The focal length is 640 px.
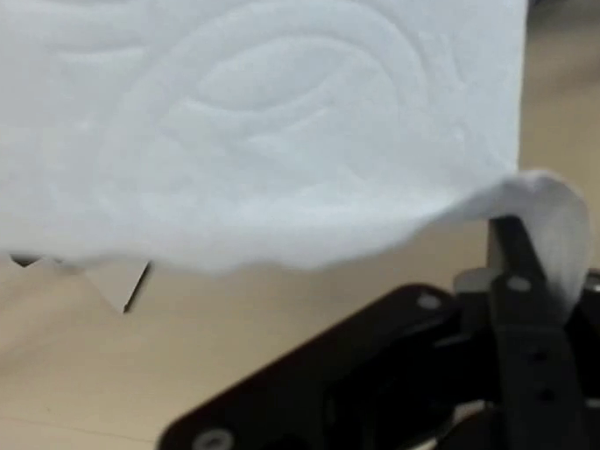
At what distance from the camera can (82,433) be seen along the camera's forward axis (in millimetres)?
950

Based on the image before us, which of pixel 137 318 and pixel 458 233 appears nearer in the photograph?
pixel 458 233

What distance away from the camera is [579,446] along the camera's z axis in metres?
0.072

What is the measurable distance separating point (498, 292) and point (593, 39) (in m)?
0.180

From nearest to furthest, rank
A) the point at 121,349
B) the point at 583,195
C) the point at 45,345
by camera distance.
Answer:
the point at 583,195 → the point at 121,349 → the point at 45,345

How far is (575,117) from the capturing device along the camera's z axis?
27.3cm

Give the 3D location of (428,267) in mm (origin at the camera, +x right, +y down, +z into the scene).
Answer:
(77, 26, 381)

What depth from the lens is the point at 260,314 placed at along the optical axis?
0.531 metres

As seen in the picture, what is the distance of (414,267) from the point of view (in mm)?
390

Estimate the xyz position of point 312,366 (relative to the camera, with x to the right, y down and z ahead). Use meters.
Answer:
(0.002, 0.022, 0.103)

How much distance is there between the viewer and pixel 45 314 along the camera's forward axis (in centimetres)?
84.3

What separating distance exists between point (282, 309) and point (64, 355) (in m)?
0.468

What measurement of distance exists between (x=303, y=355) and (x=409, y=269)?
0.295 metres

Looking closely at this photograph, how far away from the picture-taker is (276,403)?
0.096 meters

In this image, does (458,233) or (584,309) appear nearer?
(584,309)

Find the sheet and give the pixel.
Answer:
(183, 69)

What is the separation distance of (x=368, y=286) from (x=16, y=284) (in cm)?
57.8

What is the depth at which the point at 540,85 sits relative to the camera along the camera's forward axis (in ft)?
0.910
